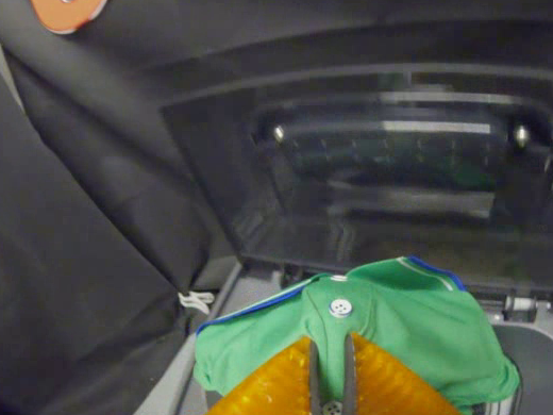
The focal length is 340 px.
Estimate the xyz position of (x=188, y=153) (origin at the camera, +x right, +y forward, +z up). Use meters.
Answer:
(-0.071, 0.264, 0.048)

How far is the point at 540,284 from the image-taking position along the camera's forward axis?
0.738 feet

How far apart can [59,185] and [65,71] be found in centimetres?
34.2

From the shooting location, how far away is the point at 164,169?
808 mm

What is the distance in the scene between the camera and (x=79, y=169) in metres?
0.84

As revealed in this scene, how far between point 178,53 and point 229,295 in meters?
0.47

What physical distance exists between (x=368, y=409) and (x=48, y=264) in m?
1.02

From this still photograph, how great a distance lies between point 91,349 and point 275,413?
48.85 inches

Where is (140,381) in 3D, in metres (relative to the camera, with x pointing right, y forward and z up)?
(-0.587, 1.135, -0.793)

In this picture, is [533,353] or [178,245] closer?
[533,353]

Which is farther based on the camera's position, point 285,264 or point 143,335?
point 143,335

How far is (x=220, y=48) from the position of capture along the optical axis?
19.81 inches

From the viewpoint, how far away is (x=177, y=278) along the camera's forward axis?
3.895 feet

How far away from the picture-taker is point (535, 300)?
237 mm

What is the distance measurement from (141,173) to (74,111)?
0.28 m

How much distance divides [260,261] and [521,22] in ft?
1.64

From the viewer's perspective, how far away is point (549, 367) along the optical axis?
187 millimetres

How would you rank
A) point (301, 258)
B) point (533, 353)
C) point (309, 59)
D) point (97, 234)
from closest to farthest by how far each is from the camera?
1. point (533, 353)
2. point (301, 258)
3. point (309, 59)
4. point (97, 234)

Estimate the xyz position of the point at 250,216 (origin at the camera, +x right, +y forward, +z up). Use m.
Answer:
(-0.025, 0.320, -0.010)

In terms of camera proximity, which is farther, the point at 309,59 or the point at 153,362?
the point at 153,362

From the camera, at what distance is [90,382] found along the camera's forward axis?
39.36 inches

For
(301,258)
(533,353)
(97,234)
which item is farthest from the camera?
(97,234)

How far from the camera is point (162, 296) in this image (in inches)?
46.88
